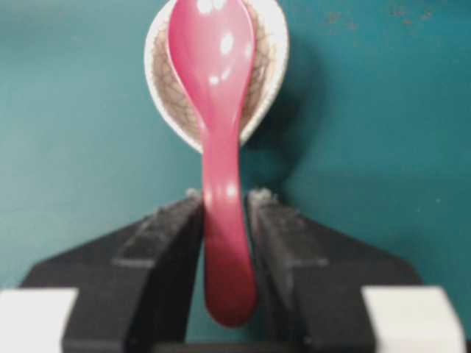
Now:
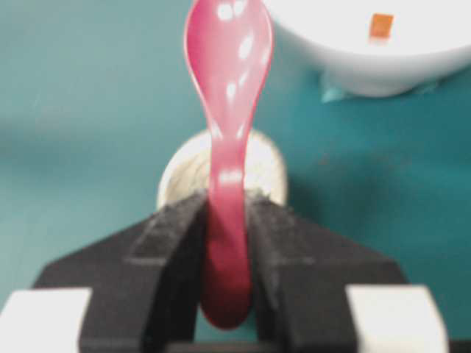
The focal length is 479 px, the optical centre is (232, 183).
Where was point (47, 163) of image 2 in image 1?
[31, 39]
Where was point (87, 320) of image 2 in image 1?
on the gripper
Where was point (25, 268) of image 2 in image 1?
[13, 147]
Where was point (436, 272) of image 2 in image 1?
[460, 131]
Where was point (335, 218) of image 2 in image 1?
[348, 80]
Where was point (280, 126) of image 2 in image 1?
out of view
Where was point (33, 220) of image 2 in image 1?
[19, 98]
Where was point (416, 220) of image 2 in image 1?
[440, 77]
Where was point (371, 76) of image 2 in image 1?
out of view
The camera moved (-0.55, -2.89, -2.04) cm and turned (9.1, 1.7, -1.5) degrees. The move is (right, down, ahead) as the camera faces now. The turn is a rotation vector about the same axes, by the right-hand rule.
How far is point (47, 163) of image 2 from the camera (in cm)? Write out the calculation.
Match in image 1: (31, 39)
Lens distortion: small
With the camera's turn undone = (31, 39) rotated by (-9.1, -1.7, 1.5) degrees = (24, 112)
Disparity in y = 112 - 163 = -51 px
Pixels from centre = 112 - 183 = -71 px
Depth = (focal length * move down - pixels from centre * move ahead) / disparity = (479 * (-2.89) - (-71) * (-2.04)) / (-51) = (-1384.31 - 144.84) / (-51) = -1529.15 / (-51) = 30.0 cm
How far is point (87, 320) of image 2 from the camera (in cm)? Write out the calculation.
Match in image 1: it moves with the camera, so can't triangulate
Depth by eye ~ 7.0 cm
